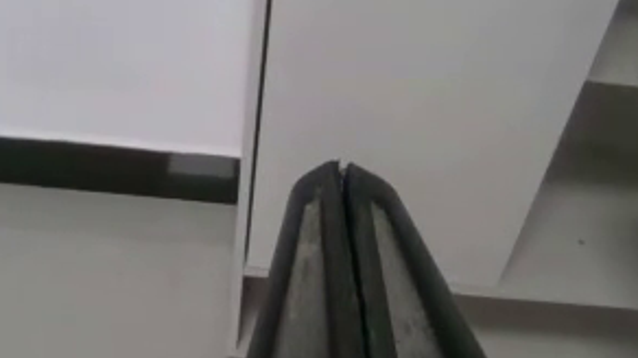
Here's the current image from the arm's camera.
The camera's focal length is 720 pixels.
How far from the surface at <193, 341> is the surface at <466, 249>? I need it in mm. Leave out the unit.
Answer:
303
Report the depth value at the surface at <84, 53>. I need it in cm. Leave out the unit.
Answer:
78.7
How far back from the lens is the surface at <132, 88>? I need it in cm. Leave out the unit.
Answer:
81.4
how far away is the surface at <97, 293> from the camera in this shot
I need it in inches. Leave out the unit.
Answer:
30.2
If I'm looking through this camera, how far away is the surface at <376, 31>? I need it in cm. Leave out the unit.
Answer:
51.3
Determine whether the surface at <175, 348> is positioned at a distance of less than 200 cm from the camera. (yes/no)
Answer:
Yes.
